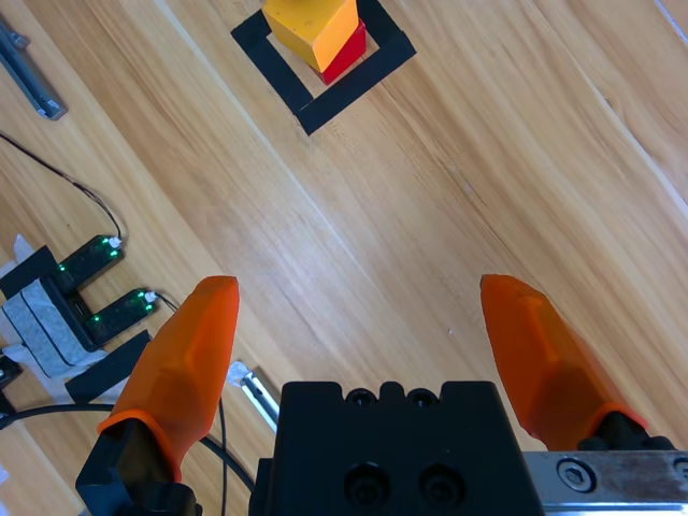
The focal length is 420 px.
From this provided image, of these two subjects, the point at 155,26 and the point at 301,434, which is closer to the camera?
the point at 301,434

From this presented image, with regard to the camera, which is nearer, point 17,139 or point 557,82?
point 557,82

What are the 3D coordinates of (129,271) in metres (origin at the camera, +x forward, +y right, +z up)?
(0.343, -0.175, -0.004)

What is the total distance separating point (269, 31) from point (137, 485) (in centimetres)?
33.1

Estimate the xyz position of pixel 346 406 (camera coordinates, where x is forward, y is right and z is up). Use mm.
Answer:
(78, 1, -26)

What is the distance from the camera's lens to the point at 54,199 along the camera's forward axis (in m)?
0.344

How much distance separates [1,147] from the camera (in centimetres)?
34.5

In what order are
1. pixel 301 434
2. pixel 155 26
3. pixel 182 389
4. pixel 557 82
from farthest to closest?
pixel 155 26, pixel 557 82, pixel 182 389, pixel 301 434

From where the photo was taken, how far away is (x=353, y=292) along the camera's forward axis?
1.082 feet

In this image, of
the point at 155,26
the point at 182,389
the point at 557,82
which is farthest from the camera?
the point at 155,26

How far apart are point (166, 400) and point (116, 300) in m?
0.280

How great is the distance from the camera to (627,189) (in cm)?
30.8

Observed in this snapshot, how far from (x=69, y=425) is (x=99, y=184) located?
206 millimetres

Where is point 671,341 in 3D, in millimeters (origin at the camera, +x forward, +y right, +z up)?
(313, 246, -56)

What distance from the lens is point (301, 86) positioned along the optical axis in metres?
0.323

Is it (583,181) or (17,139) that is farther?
(17,139)

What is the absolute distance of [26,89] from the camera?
0.325 meters

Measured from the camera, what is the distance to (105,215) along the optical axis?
342mm

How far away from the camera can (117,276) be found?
0.344 m

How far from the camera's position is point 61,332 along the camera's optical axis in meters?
0.330

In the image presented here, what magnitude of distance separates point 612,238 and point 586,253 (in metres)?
0.021

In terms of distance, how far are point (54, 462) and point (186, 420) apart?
36.1 cm

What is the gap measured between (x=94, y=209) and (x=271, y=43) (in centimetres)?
19.5
